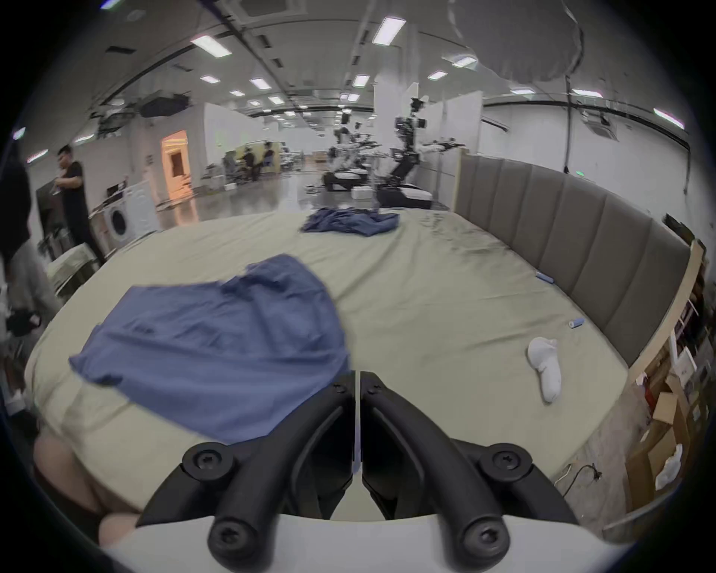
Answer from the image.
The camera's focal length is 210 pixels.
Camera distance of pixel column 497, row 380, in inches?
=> 10.5 in
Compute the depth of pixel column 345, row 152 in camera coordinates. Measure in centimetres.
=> 350.2 cm
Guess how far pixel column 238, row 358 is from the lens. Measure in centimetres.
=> 28.0 cm
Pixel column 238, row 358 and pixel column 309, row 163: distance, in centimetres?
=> 734.5 cm
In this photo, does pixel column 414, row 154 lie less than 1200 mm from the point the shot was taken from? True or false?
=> false
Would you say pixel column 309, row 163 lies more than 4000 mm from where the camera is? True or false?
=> true
